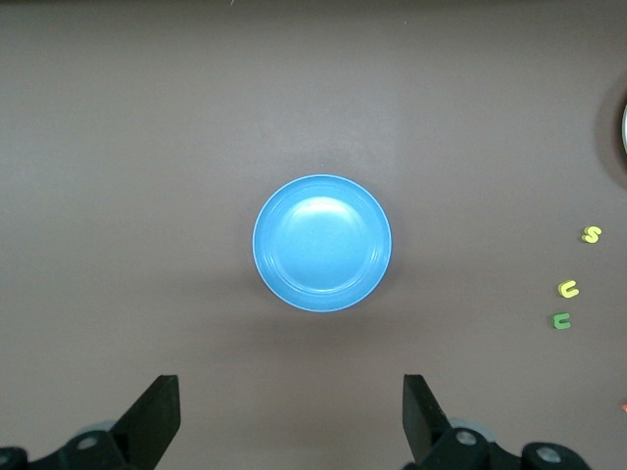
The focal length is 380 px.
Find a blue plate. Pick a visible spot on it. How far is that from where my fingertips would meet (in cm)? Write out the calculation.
Where the fingertips would meet: pixel (292, 382), depth ≈ 16.4 cm
Blue plate: pixel (320, 235), depth ≈ 55.9 cm
Forward = object depth − fingertip depth = 55.9 − 16.4 = 39.5 cm
Right of the fingertips ≈ 1.7 cm
Down from the fingertips ≈ -6.8 cm
Straight-line distance = √(forward² + right² + down²) = √(39.5² + 1.7² + (-6.8)²) = 40.1 cm
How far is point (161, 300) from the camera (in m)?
0.575
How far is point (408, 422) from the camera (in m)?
0.141
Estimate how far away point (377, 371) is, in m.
0.585
